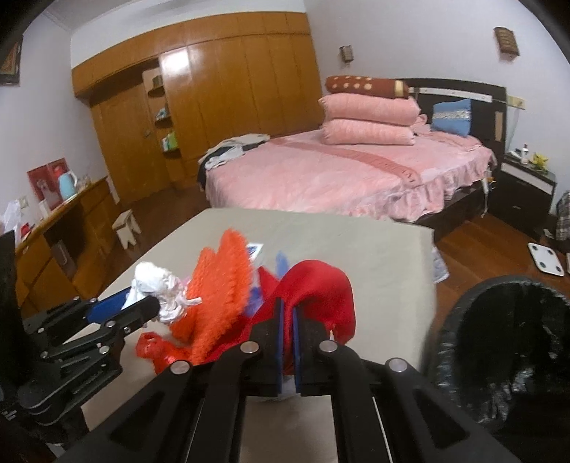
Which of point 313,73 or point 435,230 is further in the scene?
point 313,73

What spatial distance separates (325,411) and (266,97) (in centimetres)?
349.9

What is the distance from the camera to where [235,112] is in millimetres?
2819

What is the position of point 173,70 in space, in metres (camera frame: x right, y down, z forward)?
(-1.485, -2.193, 2.162)

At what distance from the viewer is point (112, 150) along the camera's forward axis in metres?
2.652

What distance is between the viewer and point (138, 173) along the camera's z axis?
9.891 ft

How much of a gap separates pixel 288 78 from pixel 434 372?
12.175 ft

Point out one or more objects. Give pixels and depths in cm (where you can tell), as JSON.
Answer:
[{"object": "red cloth", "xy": [323, 289], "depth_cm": 11.9}, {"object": "black-lined trash bin", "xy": [506, 343]}]

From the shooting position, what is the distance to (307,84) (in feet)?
9.932

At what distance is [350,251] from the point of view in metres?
0.363

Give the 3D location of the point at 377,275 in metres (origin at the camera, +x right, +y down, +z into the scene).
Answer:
(0.135, 0.062, 0.304)

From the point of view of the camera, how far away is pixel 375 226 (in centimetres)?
41.1

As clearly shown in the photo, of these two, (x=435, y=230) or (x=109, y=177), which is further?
(x=109, y=177)

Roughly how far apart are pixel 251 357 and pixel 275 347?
0.041 ft

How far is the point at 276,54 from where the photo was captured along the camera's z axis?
2624 mm

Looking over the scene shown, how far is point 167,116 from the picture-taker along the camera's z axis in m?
2.547

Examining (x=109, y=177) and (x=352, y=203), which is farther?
(x=109, y=177)

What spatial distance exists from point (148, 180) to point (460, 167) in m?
3.913
